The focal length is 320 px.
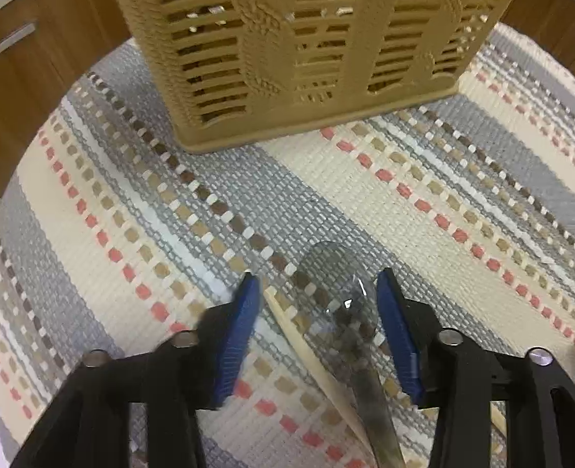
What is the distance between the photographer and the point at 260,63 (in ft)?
0.367

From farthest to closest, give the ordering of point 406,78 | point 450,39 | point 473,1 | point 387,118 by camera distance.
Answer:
point 387,118
point 406,78
point 450,39
point 473,1

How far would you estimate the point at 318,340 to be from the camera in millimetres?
134

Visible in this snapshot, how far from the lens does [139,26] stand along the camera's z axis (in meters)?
0.080

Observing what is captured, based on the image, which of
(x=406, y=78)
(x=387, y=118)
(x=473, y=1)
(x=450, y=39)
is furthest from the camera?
(x=387, y=118)

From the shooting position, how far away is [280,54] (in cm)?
10.9

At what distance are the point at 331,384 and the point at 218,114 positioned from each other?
13.4 centimetres

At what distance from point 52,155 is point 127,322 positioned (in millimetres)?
120

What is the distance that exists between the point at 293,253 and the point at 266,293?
0.87 inches

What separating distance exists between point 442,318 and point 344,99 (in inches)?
4.76

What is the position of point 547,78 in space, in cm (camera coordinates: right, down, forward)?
(23.4, -13.6, 18.5)

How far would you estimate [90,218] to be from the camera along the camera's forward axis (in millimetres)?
149

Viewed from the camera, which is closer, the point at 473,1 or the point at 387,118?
the point at 473,1

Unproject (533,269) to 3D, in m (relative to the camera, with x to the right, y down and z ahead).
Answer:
(0.140, 0.025, 0.140)

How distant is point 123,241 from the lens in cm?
14.6

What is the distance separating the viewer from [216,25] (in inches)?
3.51

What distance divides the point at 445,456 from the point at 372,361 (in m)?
0.091

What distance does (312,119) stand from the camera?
15.7 centimetres

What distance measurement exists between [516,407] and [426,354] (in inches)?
1.18

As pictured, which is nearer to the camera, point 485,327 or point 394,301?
point 394,301

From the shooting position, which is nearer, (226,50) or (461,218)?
(226,50)

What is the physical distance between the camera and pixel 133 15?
0.074m

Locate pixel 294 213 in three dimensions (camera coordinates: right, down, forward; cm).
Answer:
(0.4, -1.0, 15.1)
